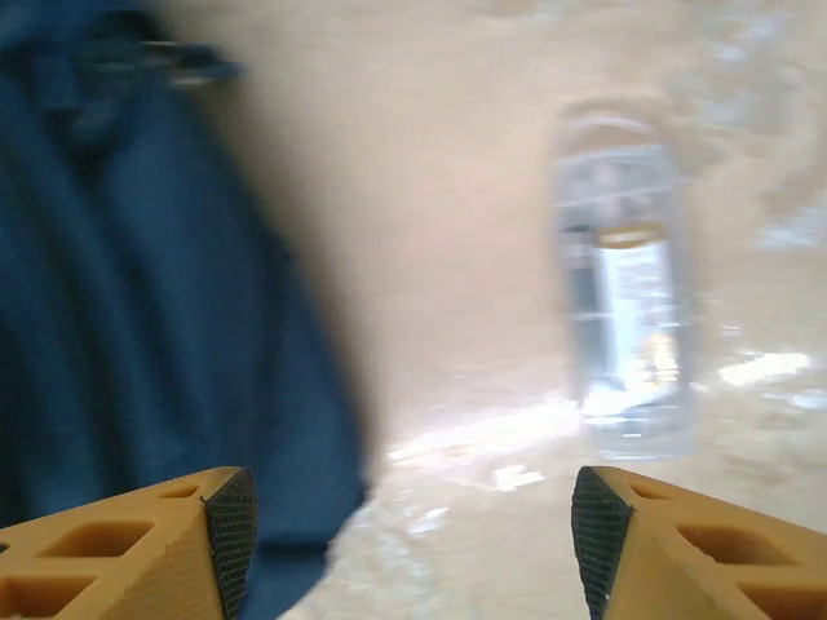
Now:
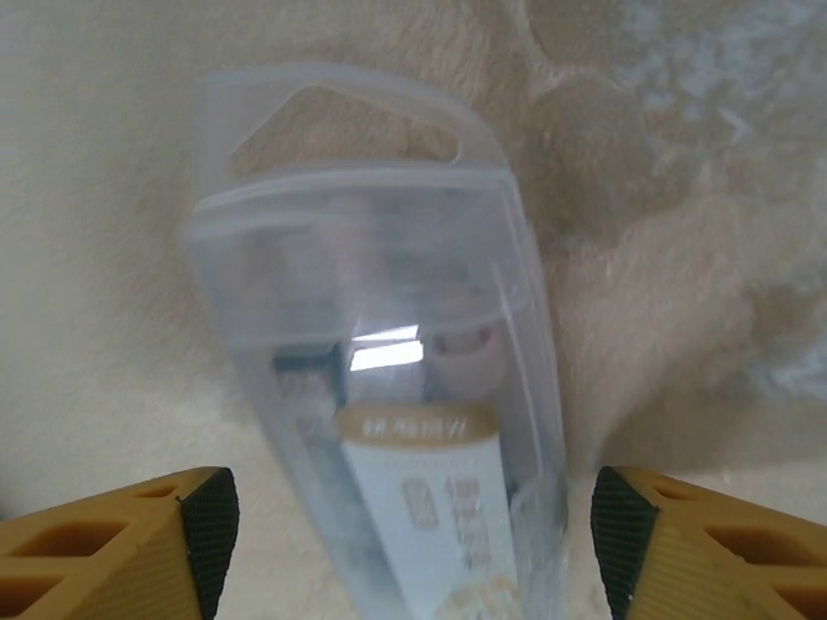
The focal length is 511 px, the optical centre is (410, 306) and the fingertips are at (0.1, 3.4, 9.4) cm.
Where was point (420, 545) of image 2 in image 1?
[623, 307]
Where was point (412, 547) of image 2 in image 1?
[620, 307]
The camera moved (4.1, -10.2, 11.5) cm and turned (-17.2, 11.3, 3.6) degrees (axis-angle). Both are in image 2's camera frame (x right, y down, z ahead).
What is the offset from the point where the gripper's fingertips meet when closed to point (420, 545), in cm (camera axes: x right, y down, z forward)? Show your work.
Same point in image 1: (623, 307)
Lens distortion: small
Without the rotation = (623, 307) rotated by (17.2, -11.3, -3.6) degrees = (514, 143)
Disparity in y = 143 − 545 = -402 px
Pixels from centre = 143 − 306 = -163 px
Depth = (focal length × move down − pixels from centre × move ahead) / disparity = (511 × (-10.2) − (-163) × 11.5) / (-402) = (-5212.2 − (-1874.5)) / (-402) = -3337.7 / (-402) = 8.3 cm
Right of the camera = (x − centre x) × depth / focal length = (420 − 410) × 8.3 / 511 = 0.2 cm
Down from the camera = (y − centre y) × depth / focal length = (545 − 306) × 8.3 / 511 = 3.9 cm
Offset = (right, down, depth) − fingertips = (0.2, 3.9, 8.3) − (0.1, 3.4, 9.4) = (0.1, 0.5, -1.1) cm
Is that point where the fingertips would close? yes
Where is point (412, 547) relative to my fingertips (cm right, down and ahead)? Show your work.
Same point in image 1: (620, 307)
Lens distortion: small
Without the rotation = (620, 307) rotated by (17.2, -11.3, -3.6) degrees = (511, 143)
Disparity in y = 143 − 547 = -404 px
Pixels from centre = 143 − 306 = -163 px
Depth = (focal length × move down − pixels from centre × move ahead) / disparity = (511 × (-10.2) − (-163) × 11.5) / (-404) = (-5212.2 − (-1874.5)) / (-404) = -3337.7 / (-404) = 8.3 cm
Right of the camera = (x − centre x) × depth / focal length = (412 − 410) × 8.3 / 511 = 0.0 cm
Down from the camera = (y − centre y) × depth / focal length = (547 − 306) × 8.3 / 511 = 3.9 cm
Offset = (right, down, depth) − fingertips = (0.0, 3.9, 8.3) − (0.1, 3.4, 9.4) = (-0.1, 0.5, -1.1) cm
Is that point where the fingertips would close? yes
